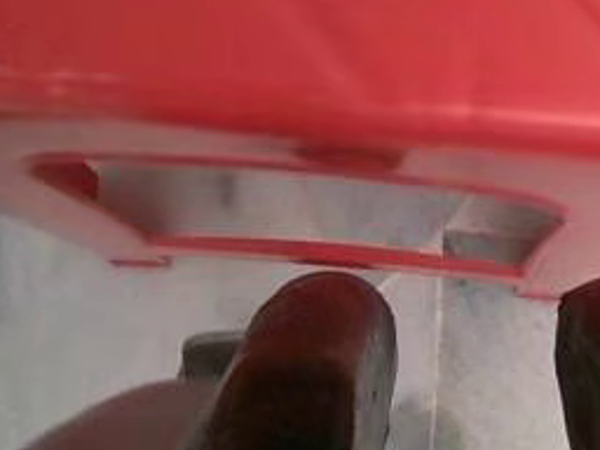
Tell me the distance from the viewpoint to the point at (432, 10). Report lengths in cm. The camera is 19.0 centimetres from the point at (432, 10).
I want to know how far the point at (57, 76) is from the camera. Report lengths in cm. 20.0 centimetres.
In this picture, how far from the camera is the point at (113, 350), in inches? Roughly 25.6 inches from the viewpoint.
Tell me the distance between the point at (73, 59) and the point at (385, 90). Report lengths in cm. Around 6.3 centimetres, point to point.
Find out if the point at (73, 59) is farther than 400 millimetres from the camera no
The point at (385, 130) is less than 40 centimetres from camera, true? yes
